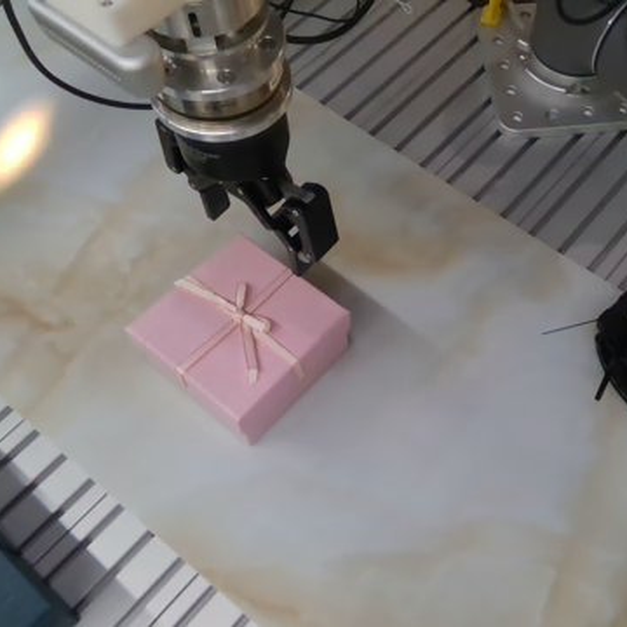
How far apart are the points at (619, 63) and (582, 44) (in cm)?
5.4
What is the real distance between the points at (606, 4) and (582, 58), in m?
0.067
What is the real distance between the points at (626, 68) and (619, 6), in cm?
6.9
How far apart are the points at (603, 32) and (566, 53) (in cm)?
6.8
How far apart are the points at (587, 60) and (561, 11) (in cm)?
6.3
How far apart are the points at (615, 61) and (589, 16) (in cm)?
6.0
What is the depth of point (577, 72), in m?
0.985
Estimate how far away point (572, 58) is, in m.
0.965
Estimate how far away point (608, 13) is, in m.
0.896
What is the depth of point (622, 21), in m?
0.888
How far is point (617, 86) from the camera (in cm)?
92.4
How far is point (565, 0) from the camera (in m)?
0.909
